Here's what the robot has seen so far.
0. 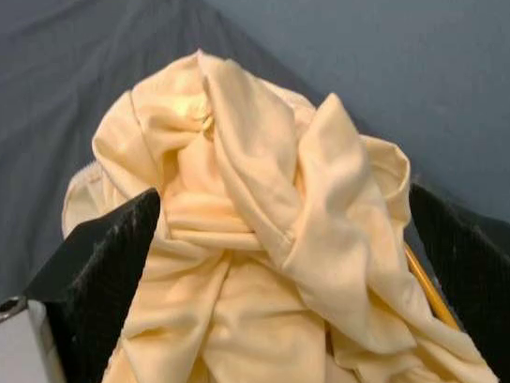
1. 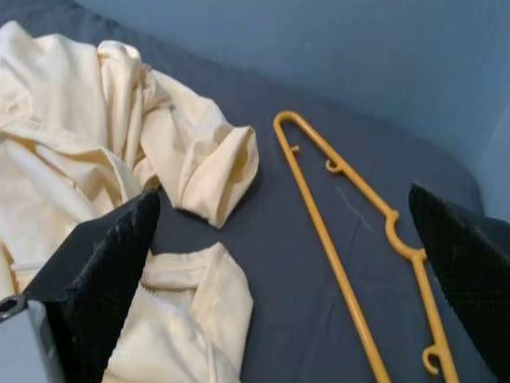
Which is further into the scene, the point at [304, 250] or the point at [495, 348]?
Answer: point at [304, 250]
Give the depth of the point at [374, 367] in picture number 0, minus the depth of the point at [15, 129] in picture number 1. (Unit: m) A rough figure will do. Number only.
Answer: -0.16
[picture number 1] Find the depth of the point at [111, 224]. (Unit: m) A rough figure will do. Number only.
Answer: 0.09
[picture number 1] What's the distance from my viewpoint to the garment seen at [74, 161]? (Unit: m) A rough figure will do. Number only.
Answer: 0.33
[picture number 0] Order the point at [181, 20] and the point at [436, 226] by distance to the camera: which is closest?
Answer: point at [436, 226]
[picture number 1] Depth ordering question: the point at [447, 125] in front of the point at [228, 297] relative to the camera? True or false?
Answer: false
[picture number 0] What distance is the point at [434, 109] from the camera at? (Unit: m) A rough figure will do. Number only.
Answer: 0.38
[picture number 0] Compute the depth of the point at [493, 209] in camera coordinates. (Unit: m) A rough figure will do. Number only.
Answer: 0.37
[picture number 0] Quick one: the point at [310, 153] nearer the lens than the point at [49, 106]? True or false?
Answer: true
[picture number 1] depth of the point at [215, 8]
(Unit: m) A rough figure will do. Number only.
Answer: 0.62
